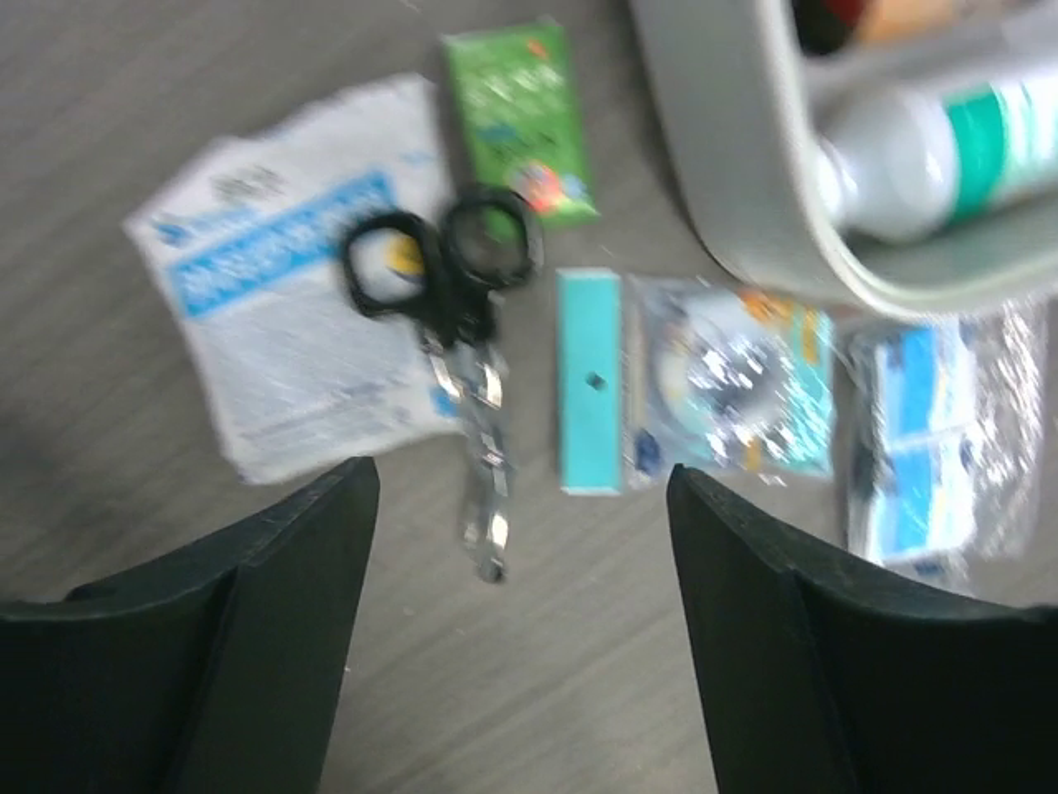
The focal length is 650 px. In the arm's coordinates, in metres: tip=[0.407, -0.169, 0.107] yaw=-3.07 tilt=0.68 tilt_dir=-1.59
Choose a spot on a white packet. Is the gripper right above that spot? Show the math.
White packet: at (314, 384)
Spot straight below the gripper: (503, 400)
Gap right in the picture ~ -0.062 m
Gap up in the picture ~ 0.007 m
Picture right, in the arm's axes = (cos(yaw), sin(yaw)) = (cos(-3.07), sin(-3.07)) = (-0.997, -0.072)
Picture up, in the arm's axes = (-sin(yaw), cos(yaw)) = (0.072, -0.997)
Move = gap right * picture right + gap up * picture up = -0.062 * (-0.997, -0.072) + 0.007 * (0.072, -0.997) = (0.062, -0.003) m
Target = tip + move = (0.407, -0.169) + (0.062, -0.003) = (0.469, -0.172) m
Length of the move = sqrt(0.062**2 + (-0.003)**2) = 0.062 m
Lined up (within 0.02 m)? 0.062 >= 0.02, so no
